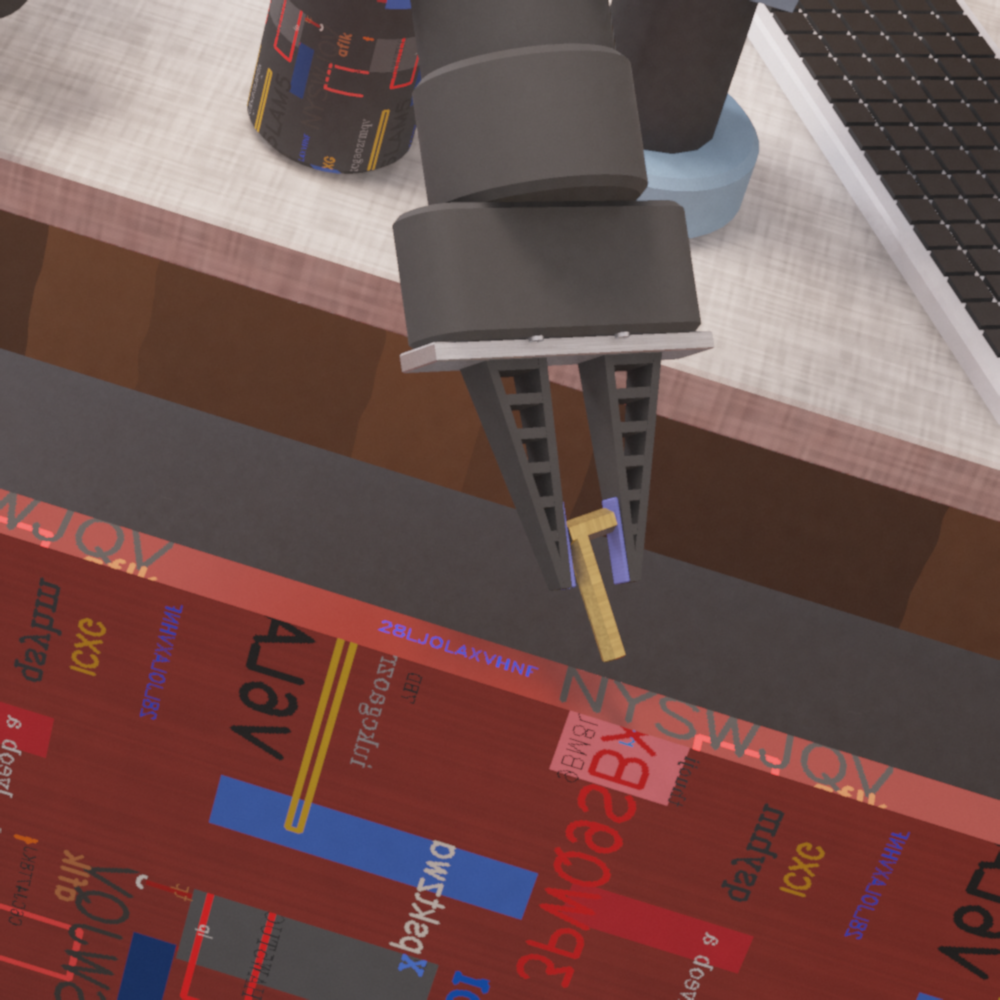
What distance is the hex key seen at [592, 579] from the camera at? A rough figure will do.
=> 1.0 m
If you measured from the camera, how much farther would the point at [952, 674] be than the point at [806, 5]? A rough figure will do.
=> 0.7 m
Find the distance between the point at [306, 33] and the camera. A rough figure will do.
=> 1.4 m
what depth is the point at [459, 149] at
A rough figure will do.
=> 1.0 m
